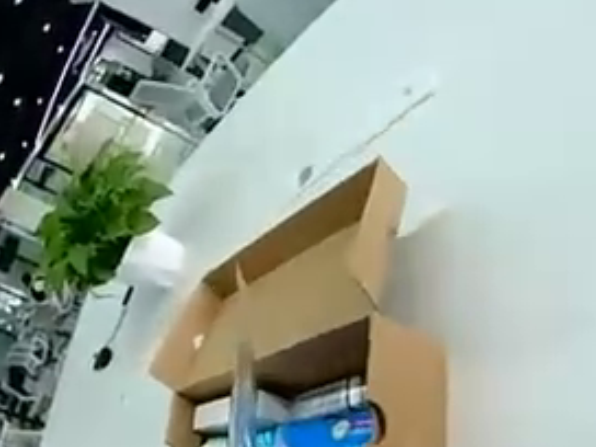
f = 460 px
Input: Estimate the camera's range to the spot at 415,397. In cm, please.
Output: Maybe 28.8 centimetres.
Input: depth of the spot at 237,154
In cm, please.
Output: Around 106.9 centimetres.
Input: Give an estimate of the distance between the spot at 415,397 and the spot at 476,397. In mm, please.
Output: I'd say 56 millimetres.
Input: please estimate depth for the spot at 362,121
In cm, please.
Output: About 65.5 centimetres.
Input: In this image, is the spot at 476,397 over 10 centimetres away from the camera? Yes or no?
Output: Yes.
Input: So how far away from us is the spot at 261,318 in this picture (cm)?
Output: It's roughly 44.4 centimetres from the lens.
